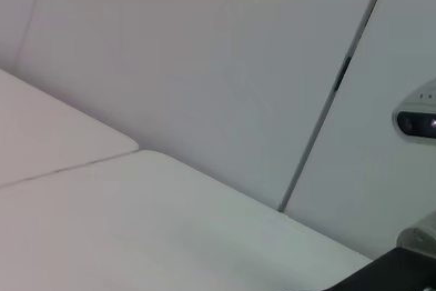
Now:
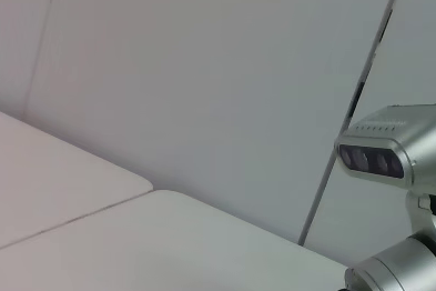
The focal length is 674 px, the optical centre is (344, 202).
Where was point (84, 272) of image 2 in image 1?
[71, 219]
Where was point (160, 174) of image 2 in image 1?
[143, 134]
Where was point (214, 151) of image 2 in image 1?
[201, 116]
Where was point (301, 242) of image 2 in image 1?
[281, 210]
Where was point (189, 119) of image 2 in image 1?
[178, 83]
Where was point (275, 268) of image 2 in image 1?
[255, 231]
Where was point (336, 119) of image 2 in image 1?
[322, 92]
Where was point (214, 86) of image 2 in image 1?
[205, 52]
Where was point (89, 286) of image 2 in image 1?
[75, 232]
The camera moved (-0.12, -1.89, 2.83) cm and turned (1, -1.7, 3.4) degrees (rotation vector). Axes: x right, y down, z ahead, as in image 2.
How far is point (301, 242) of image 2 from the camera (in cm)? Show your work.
In image 1: (281, 210)
Lens distortion: small
Without the rotation = (281, 210) rotated by (-1, 1.7, -3.4) degrees = (302, 225)
Parallax in y = 225 - 242 = -17 px
Pixels from centre = 225 - 202 = 23 px
Depth = (focal length * move down - pixels from centre * move ahead) / parallax = (674 * (-1.89) - 23 * 2.83) / (-17) = (-1273.86 - 65.09) / (-17) = -1338.95 / (-17) = 78.8 cm
